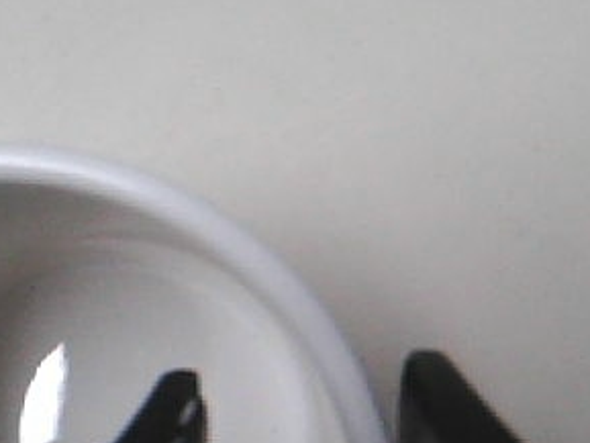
Need to know the nearer one: the spot at pixel (66, 203) or the spot at pixel (425, 229).
the spot at pixel (66, 203)

What distance separates the spot at pixel (233, 241) from the camera? Use cm.
12.8 cm

what depth is the spot at pixel (133, 64) at
Use cm.
21.7 cm

How far back from the lens is the spot at pixel (339, 372)? Use cm.
12.0 cm

Let me know the depth of the spot at pixel (333, 43). Use cm.
21.9 cm

